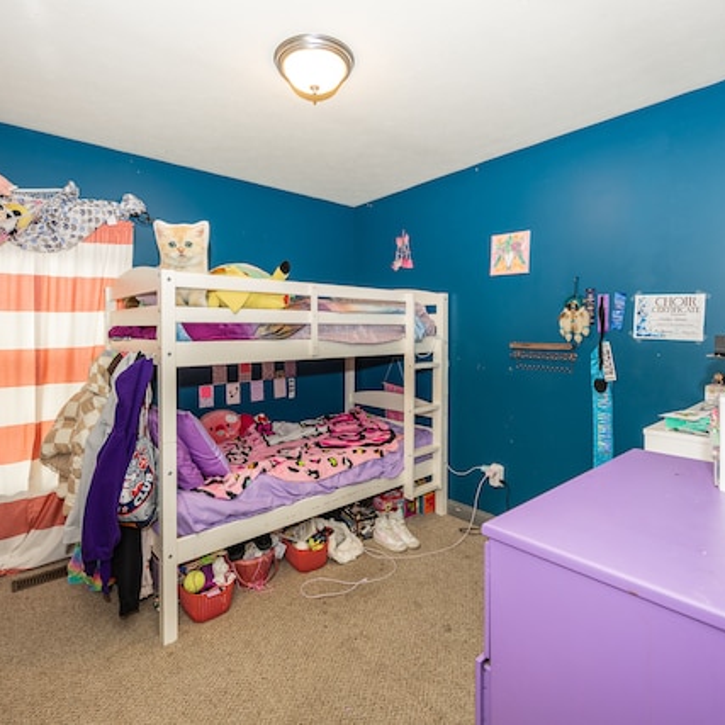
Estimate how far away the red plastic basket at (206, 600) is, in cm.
207.6
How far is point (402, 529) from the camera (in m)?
2.831
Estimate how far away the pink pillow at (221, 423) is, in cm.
306.1
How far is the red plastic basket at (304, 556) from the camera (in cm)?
248.6
